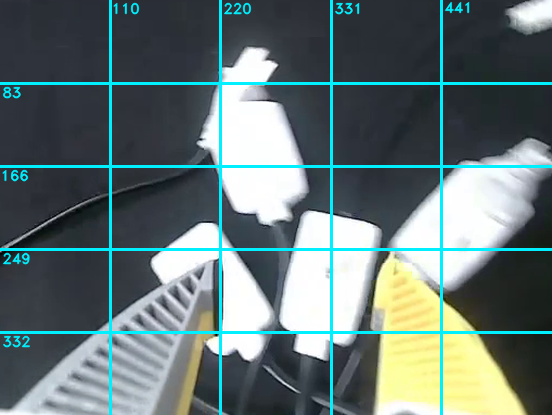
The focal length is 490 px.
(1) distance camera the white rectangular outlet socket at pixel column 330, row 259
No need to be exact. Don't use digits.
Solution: twenty centimetres
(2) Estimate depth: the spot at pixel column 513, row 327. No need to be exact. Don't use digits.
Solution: twenty centimetres
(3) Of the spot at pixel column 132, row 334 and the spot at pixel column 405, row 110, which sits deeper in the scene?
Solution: the spot at pixel column 405, row 110
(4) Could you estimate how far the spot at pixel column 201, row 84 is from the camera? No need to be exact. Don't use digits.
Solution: twenty-five centimetres
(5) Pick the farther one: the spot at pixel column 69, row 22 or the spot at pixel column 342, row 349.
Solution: the spot at pixel column 69, row 22
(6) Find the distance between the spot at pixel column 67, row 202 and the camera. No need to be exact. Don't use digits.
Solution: twenty-three centimetres
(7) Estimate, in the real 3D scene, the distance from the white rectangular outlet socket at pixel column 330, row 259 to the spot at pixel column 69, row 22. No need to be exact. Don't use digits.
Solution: twenty centimetres
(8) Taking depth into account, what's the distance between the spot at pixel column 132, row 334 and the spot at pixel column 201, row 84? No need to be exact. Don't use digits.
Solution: seventeen centimetres
